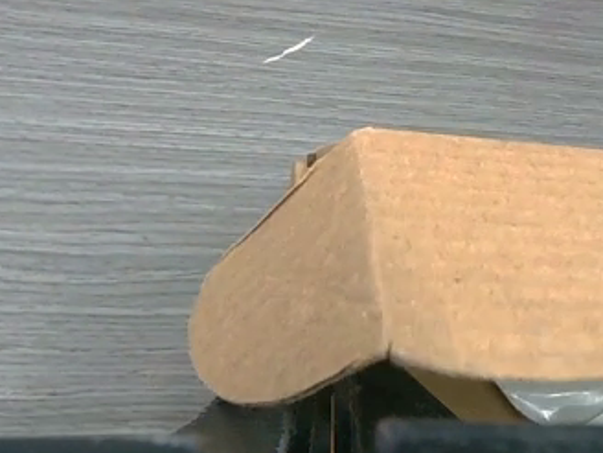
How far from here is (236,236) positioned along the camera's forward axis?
0.234 metres

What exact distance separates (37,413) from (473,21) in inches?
8.96

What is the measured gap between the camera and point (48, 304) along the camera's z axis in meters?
0.213

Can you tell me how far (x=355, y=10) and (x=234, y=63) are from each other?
0.061 meters

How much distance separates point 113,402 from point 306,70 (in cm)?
14.2

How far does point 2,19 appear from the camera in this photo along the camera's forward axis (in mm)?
267

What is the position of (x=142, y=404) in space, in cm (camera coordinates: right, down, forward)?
(-4.4, 4.9, 20.2)

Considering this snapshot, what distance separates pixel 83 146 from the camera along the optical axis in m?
0.243

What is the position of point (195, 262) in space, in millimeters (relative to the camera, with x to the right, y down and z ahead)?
(-33, 11, 227)

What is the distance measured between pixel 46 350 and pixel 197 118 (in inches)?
3.74

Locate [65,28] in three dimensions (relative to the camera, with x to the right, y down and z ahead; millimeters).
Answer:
(-86, -72, 269)

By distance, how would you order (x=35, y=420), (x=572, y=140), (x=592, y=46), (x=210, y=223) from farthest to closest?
(x=592, y=46)
(x=572, y=140)
(x=210, y=223)
(x=35, y=420)

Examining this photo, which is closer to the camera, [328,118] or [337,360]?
[337,360]

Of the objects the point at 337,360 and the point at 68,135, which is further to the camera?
the point at 68,135

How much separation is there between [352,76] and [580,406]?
145 millimetres

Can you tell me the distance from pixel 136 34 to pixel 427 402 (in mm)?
217

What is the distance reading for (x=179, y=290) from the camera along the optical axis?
221 mm

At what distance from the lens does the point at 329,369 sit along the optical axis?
80 mm

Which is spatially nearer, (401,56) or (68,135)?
(68,135)

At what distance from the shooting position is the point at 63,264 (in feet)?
0.723

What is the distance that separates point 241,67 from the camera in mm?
272

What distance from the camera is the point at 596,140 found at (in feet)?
0.920

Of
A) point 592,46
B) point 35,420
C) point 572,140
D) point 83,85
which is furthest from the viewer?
point 592,46
